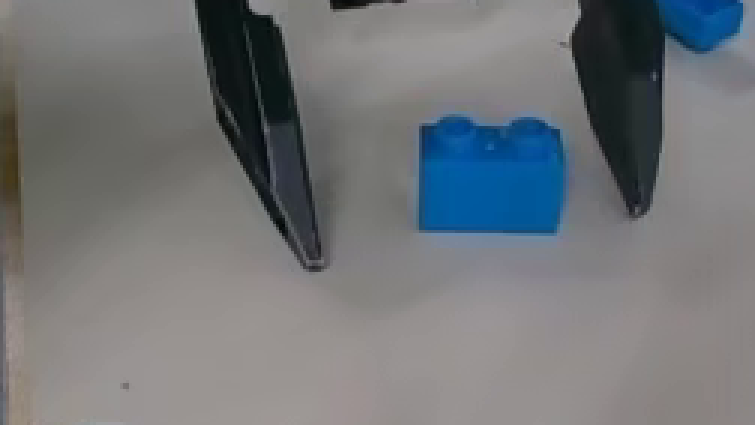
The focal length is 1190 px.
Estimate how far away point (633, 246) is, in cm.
26.6
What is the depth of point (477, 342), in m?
0.242
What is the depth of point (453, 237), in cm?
26.5
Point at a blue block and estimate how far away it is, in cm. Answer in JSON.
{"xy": [486, 181], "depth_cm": 25.6}
